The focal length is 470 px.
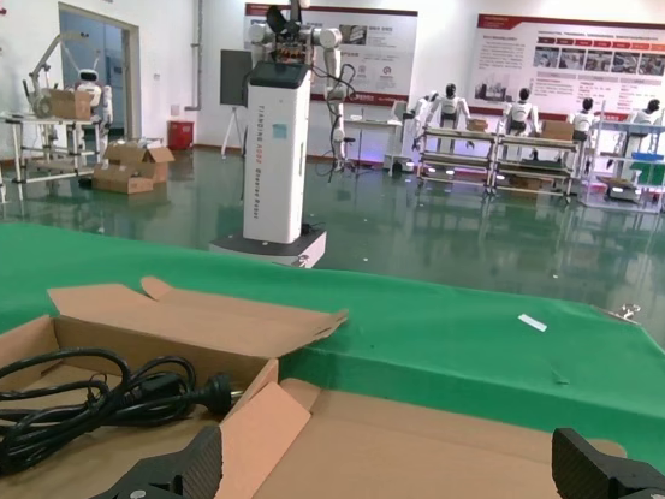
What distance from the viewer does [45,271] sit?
0.737 metres

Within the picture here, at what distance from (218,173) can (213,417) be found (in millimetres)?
5616

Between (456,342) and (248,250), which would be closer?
(456,342)

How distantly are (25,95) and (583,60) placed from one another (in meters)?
6.446

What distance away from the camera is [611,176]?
5.672m

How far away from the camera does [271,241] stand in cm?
265.9

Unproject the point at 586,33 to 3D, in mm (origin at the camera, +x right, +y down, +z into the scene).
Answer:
(3164, -2702, 5664)

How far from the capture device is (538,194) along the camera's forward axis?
579.1 centimetres

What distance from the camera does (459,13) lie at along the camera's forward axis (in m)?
5.928

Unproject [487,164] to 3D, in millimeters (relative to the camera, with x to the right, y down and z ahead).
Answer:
(1944, -1070, 5811)

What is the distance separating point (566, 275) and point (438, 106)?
336.4cm

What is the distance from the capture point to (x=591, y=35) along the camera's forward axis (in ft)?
18.536

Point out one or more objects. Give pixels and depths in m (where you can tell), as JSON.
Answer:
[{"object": "cable", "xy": [85, 399]}, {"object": "cardboard lid", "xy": [446, 452], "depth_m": 0.402}]

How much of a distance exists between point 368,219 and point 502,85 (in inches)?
124.53

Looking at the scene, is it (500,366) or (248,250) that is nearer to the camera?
(500,366)

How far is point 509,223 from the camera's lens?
4.528 meters

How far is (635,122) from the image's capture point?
5.559m

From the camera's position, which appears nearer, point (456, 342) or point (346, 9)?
point (456, 342)
